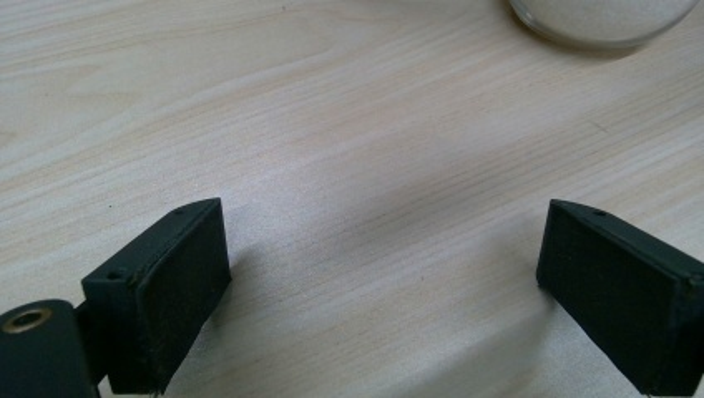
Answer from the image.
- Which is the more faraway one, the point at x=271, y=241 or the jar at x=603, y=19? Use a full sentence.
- Between the point at x=271, y=241 and the jar at x=603, y=19, the greater distance from the camera belongs to the jar at x=603, y=19.
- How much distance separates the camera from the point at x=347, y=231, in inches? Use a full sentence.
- The point at x=347, y=231 is at a depth of 4.2 inches.
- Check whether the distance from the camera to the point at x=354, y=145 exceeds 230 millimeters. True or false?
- False
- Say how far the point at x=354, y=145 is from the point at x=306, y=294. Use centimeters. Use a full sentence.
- As the crow flies, the point at x=354, y=145 to the point at x=306, y=294 is 5.1 centimeters.
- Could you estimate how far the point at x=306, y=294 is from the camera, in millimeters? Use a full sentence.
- Looking through the camera, the point at x=306, y=294 is about 98 millimeters away.
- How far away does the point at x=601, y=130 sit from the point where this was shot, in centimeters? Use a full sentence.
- The point at x=601, y=130 lies at roughly 12.4 centimeters from the camera.
